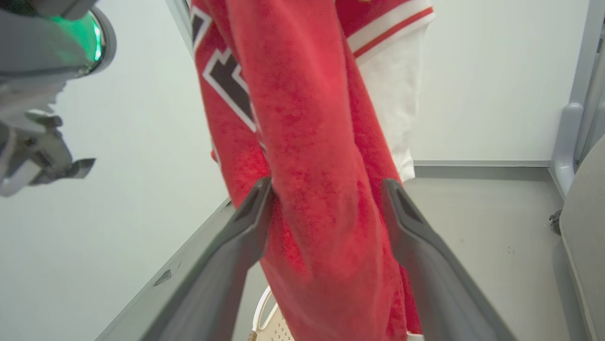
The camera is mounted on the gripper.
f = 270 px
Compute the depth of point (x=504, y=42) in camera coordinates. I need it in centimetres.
52.2 centimetres
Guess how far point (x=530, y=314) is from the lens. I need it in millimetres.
434 millimetres
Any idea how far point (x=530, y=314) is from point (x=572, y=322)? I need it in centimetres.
6.2 centimetres
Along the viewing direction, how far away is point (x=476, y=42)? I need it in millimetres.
545 millimetres
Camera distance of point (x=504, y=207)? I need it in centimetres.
62.9 centimetres
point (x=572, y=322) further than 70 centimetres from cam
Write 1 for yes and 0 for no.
0
